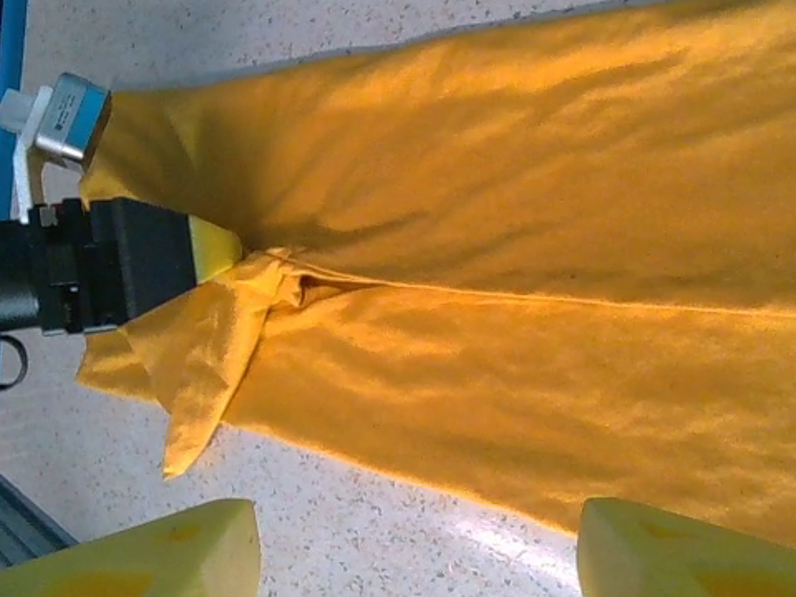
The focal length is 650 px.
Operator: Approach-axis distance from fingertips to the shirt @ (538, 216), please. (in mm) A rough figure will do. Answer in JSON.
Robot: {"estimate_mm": 193}
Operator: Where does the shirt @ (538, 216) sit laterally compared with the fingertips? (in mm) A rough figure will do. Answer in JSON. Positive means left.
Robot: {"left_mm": -53}
